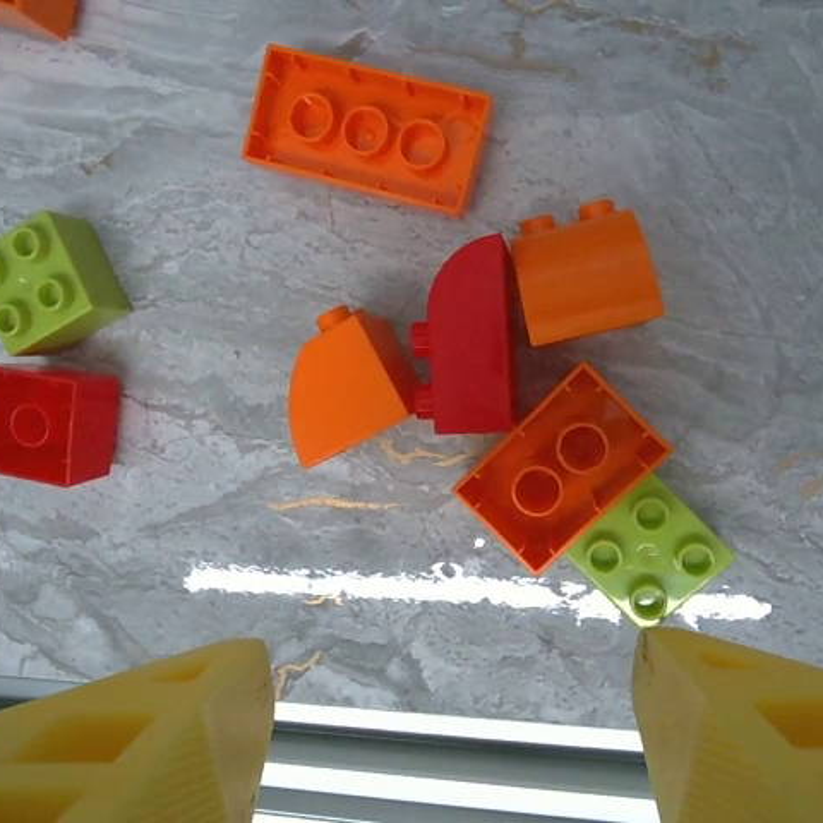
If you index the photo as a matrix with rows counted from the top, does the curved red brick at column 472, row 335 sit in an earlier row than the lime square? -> Yes.
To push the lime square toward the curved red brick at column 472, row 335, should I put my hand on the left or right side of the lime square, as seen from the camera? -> Right.
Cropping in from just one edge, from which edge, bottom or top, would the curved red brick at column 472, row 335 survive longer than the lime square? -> Bottom.
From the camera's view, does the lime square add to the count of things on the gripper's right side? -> Yes.
